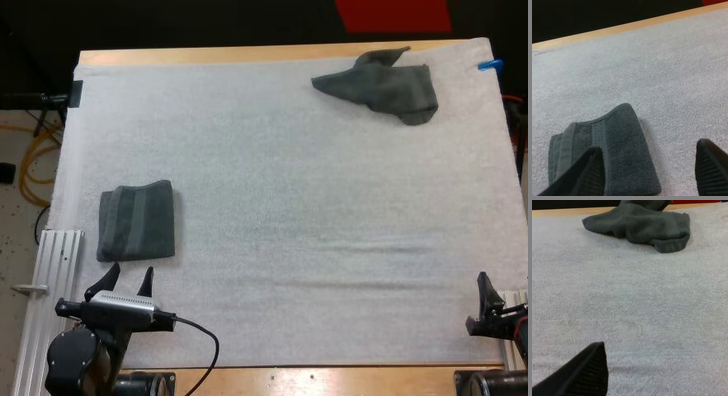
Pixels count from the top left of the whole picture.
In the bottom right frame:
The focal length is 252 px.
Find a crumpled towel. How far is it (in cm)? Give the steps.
Pixel: (642, 223)
Edge pixels: (584, 226), (689, 226)
Apparent size = 689 − 584 = 105 px
True size ≈ 25.3 cm
Depth = focal length × true size / apparent size = 252 × 25.3 / 105 = 60.7 cm
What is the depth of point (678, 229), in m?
0.560
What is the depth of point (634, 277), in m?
0.495
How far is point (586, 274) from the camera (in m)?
0.509
